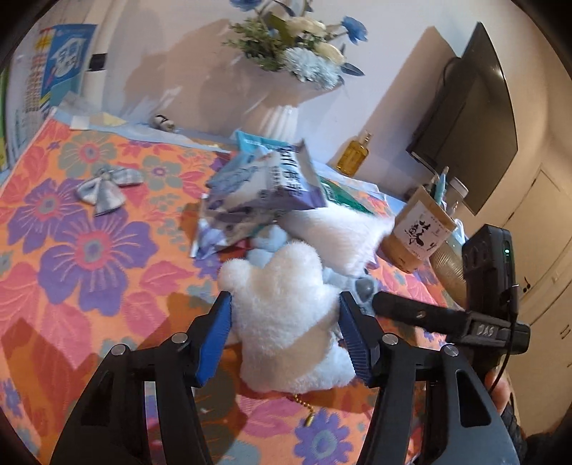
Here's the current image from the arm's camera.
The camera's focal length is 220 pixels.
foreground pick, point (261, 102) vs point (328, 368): point (328, 368)
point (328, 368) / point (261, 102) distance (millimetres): 377
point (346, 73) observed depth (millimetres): 376
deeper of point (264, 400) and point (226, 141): point (226, 141)
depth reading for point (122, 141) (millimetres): 234
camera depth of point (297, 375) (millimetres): 105
